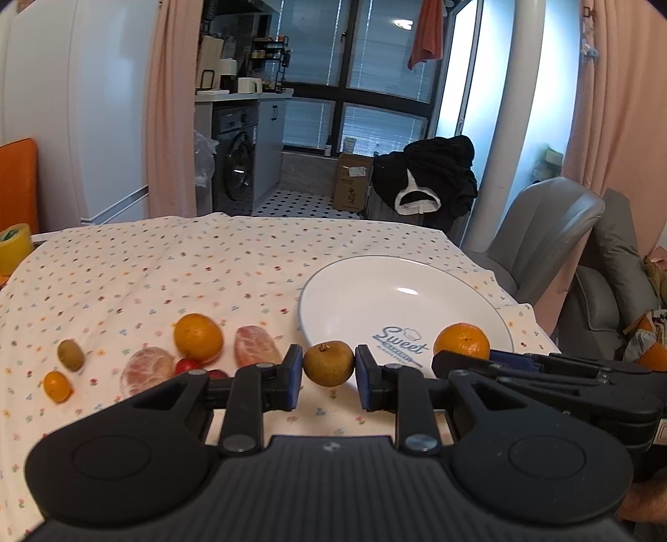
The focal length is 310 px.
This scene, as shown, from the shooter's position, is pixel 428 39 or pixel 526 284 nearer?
pixel 526 284

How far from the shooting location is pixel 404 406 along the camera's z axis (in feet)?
0.250

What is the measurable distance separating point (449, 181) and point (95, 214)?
1.244 meters

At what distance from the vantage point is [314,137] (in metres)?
2.618

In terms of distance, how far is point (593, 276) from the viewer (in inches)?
38.18

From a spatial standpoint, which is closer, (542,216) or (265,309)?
(265,309)

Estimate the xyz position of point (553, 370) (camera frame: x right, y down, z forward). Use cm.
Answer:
(15.2, 6.2, 16.5)

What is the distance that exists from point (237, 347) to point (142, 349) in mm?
95

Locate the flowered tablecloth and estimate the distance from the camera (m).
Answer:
(167,267), 0.334 m

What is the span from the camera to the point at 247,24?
6.401 ft

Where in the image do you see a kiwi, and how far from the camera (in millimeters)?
(70,355), 191 millimeters

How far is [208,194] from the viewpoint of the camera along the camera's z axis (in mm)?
1508

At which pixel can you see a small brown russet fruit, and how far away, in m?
(328, 363), 0.132 m

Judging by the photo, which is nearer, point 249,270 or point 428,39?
point 249,270

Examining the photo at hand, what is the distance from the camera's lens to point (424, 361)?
0.895 feet

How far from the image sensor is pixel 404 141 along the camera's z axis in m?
2.529

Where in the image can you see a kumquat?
[56, 386]

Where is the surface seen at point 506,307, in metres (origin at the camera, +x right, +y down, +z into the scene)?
(0.224, 0.036, 0.349)

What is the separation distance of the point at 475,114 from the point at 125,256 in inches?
69.06

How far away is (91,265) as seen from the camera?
1.057ft

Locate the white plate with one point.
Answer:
(375, 292)

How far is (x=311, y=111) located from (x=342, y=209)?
97.1 centimetres
